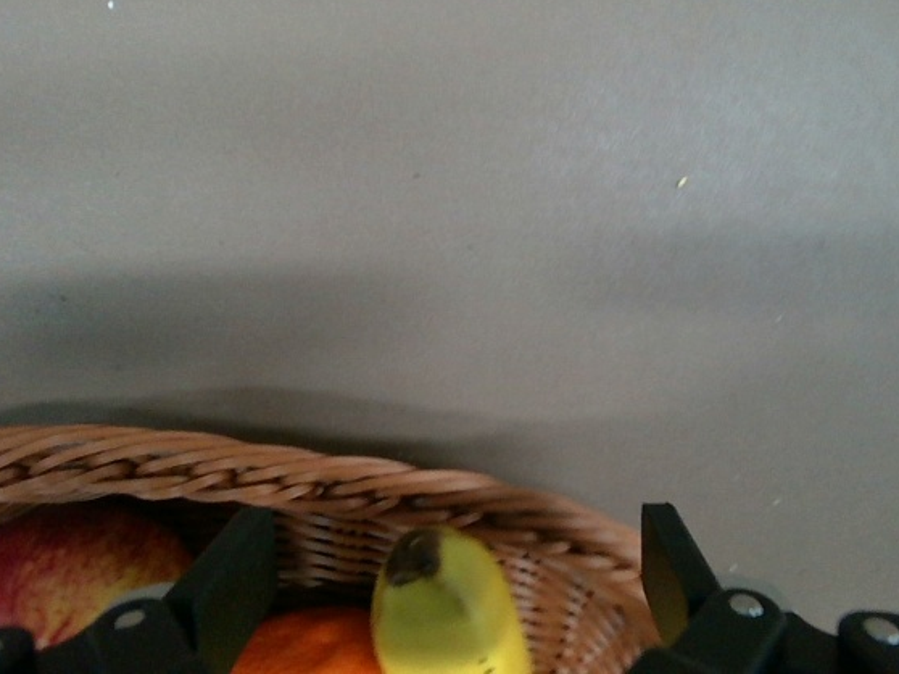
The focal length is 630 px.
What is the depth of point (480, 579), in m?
0.149
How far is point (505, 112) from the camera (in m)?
0.226
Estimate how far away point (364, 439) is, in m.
0.234
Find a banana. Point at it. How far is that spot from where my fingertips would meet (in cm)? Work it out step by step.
Where the fingertips would meet: at (459, 516), depth ≈ 16.4 cm
Banana: at (450, 610), depth ≈ 14.2 cm
Forward = object depth − fingertip depth = 14.2 − 16.4 = -2.2 cm
Right of the fingertips ≈ -0.1 cm
Down from the fingertips ≈ 1.4 cm
Straight-line distance = √(forward² + right² + down²) = √((-2.2)² + (-0.1)² + 1.4²) = 2.6 cm
